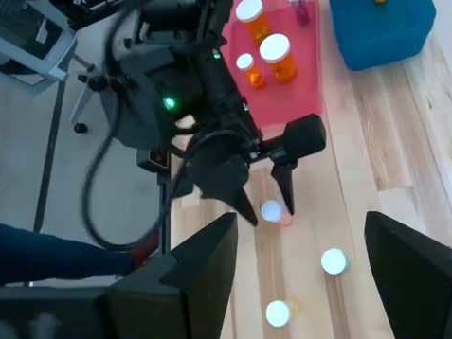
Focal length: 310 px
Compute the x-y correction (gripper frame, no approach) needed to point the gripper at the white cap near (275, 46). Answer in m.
Left: 0.002m, up: 0.072m
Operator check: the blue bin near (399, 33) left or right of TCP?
Right
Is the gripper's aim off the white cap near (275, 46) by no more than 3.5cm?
No
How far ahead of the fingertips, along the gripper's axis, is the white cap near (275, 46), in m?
0.393m
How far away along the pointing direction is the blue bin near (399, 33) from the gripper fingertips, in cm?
34.0cm
